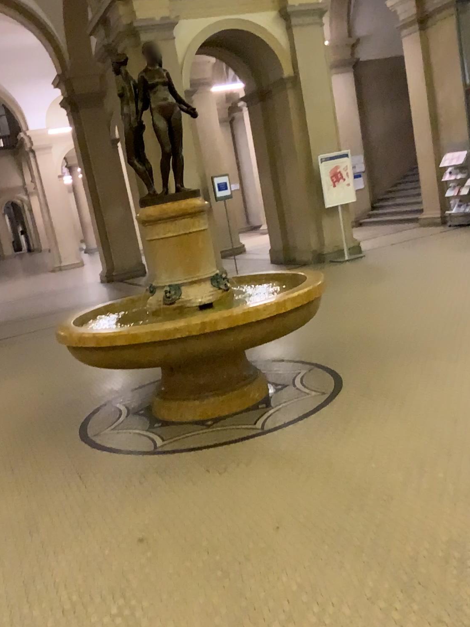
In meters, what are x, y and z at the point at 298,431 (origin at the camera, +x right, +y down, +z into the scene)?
(0.38, 0.72, 4.07)

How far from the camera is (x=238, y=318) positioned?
4.07 meters

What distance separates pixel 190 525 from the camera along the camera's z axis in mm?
3092

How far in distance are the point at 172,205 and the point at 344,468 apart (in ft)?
7.06

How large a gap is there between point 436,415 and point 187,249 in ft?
6.40

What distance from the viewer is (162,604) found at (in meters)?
2.51

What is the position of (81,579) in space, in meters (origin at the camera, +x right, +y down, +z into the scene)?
(-0.65, 1.12, 2.78)

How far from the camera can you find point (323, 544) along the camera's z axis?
2.74 metres

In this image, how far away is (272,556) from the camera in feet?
8.87

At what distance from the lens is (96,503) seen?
138 inches

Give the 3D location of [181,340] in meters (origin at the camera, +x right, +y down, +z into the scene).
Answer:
(-0.32, 0.16, 3.94)

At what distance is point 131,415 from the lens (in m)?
4.77

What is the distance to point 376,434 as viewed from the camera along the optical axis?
12.4 ft

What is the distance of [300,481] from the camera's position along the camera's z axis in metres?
3.37
